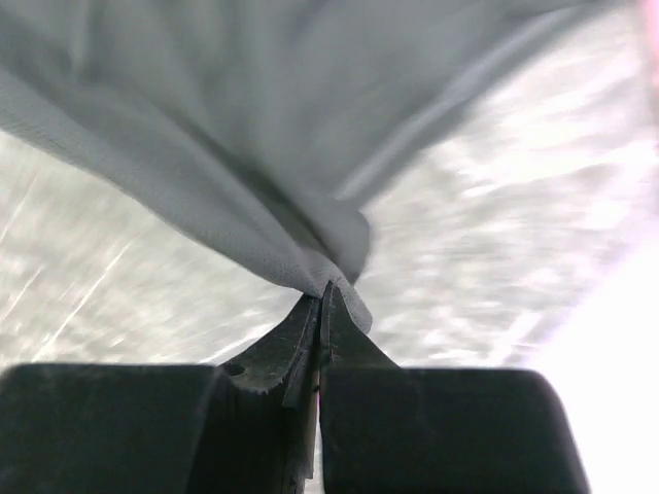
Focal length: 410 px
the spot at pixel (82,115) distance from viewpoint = 162 millimetres
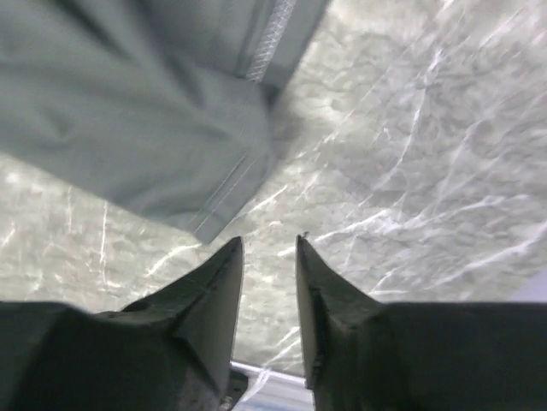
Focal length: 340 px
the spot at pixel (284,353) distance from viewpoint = 312 millimetres
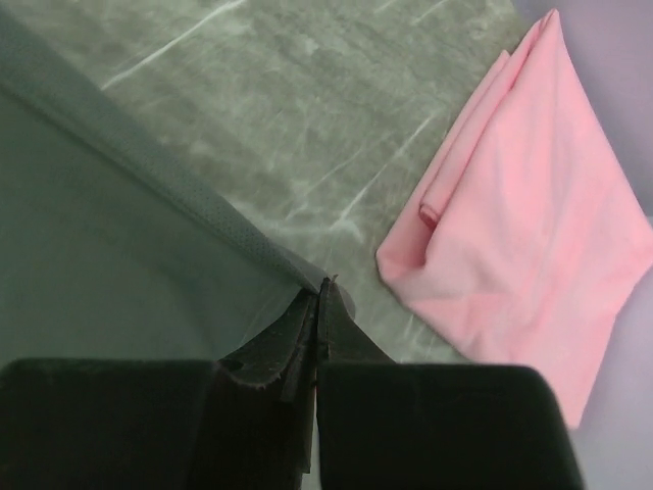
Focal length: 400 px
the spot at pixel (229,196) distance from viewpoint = 197 millimetres
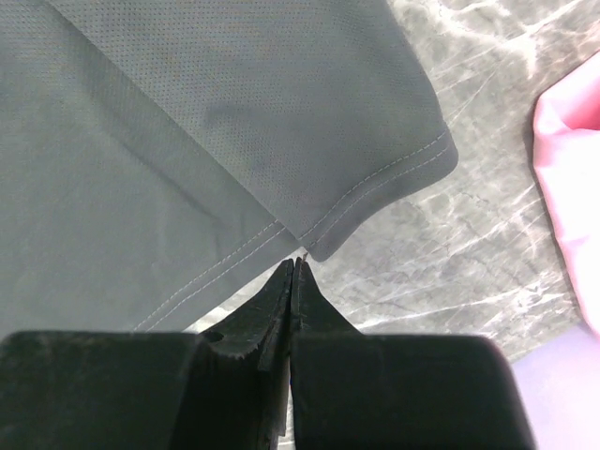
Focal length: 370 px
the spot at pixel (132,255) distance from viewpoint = 176 millimetres
